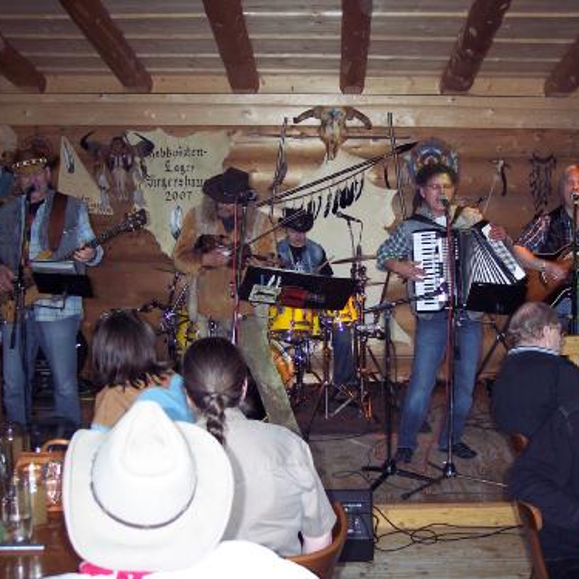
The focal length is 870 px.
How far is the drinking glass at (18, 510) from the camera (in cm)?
213.0
